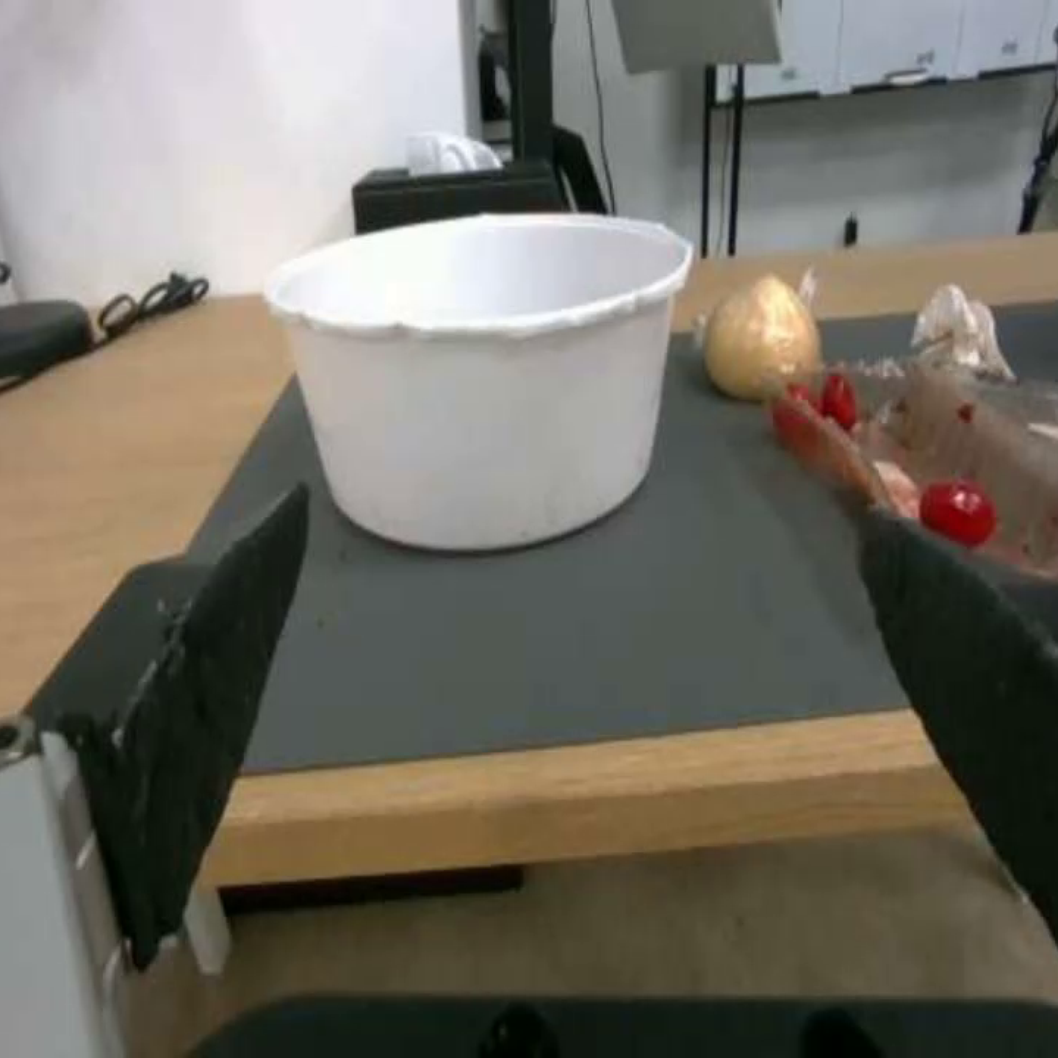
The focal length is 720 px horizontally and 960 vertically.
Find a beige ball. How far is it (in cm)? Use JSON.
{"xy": [763, 335], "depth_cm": 46.4}
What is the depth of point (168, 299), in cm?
76.8
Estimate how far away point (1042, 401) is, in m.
0.43
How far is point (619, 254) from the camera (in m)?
0.44
